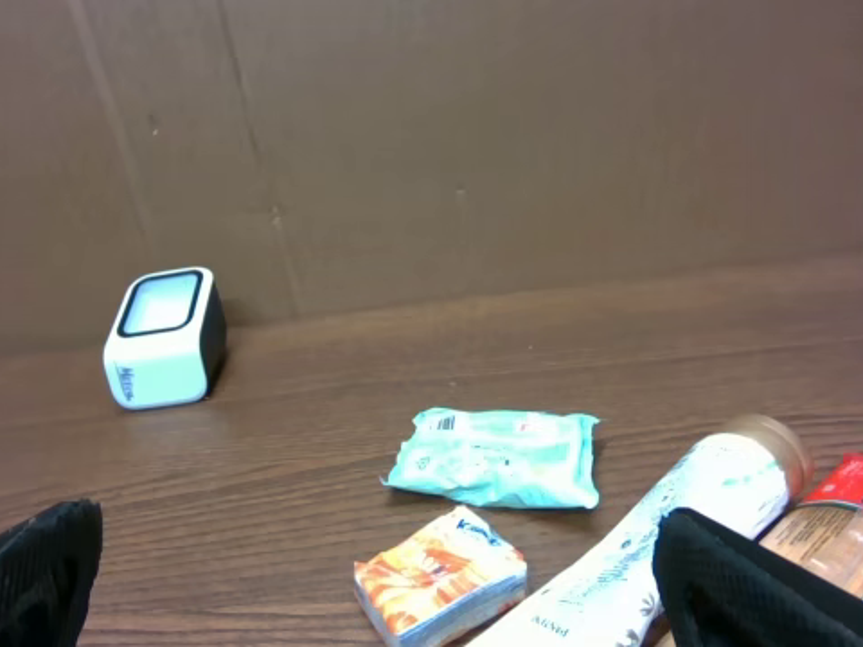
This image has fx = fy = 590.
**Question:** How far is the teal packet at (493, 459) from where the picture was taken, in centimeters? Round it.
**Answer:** Roughly 35 cm

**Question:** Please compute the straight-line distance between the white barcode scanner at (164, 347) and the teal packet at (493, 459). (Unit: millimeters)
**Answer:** Roughly 312 mm

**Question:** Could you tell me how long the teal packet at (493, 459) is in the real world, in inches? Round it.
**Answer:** Roughly 5 in

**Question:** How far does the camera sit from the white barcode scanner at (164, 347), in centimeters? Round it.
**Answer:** Roughly 52 cm

